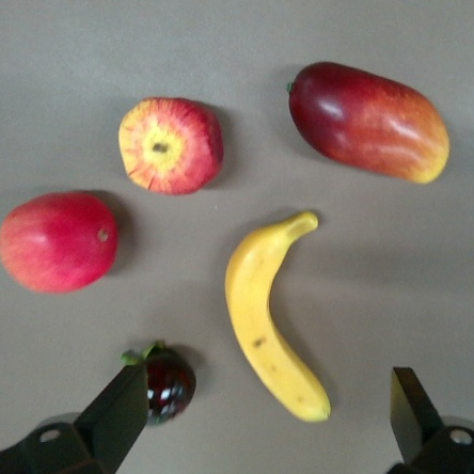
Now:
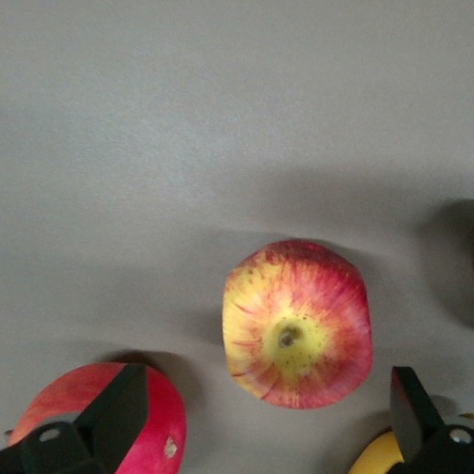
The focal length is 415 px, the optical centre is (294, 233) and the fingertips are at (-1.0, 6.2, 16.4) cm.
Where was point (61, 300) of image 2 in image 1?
[19, 156]
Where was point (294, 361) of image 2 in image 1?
[165, 162]
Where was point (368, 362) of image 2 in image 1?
[210, 160]
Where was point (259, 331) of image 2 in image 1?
[139, 142]
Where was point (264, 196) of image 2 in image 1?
[154, 71]
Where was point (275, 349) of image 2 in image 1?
[152, 154]
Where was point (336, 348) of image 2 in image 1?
[187, 150]
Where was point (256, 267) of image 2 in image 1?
[136, 105]
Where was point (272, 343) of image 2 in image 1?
[149, 149]
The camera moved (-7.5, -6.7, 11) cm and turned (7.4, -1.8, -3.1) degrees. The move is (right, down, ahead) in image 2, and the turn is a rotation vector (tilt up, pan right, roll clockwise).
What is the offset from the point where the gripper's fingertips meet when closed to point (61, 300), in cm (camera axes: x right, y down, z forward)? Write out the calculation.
In image 1: (19, 156)
Lens distortion: small
Corrected for the turn = (19, 156) rotated by (-7.4, 1.8, 3.1) degrees = (45, 198)
Parallax in y = 198 − 300 = -102 px
Pixels from centre = 198 − 233 = -35 px
Depth = (focal length × move down − pixels from centre × move ahead) / parallax = (415 × (-6.7) − (-35) × 11) / (-102) = (-2780.5 − (-385)) / (-102) = -2395.5 / (-102) = 23.5 cm
Right of the camera ≈ -13.4 cm
Down from the camera ≈ 3.9 cm
From the fingertips = (right, down, depth) − fingertips = (-13.4, 3.9, 23.5) − (-1.0, 6.2, 16.4) = (-12.4, -2.3, 7.1) cm
Would the fingertips close on that exact spot? no
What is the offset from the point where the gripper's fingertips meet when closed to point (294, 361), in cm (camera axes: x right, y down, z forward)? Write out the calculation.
In image 1: (165, 162)
Lens distortion: small
Corrected for the turn = (165, 162) rotated by (-7.4, 1.8, 3.1) degrees = (183, 210)
Parallax in y = 210 − 361 = -151 px
Pixels from centre = 210 − 233 = -23 px
Depth = (focal length × move down − pixels from centre × move ahead) / parallax = (415 × (-6.7) − (-23) × 11) / (-151) = (-2780.5 − (-253)) / (-151) = -2527.5 / (-151) = 16.7 cm
Right of the camera = (x − centre x) × depth / focal length = (294 − 294) × 16.7 / 415 = 0.0 cm
Down from the camera = (y − centre y) × depth / focal length = (361 − 233) × 16.7 / 415 = 5.2 cm
From the fingertips = (right, down, depth) − fingertips = (0.0, 5.2, 16.7) − (-1.0, 6.2, 16.4) = (1.0, -1.0, 0.3) cm
Would the fingertips close on that exact spot? yes
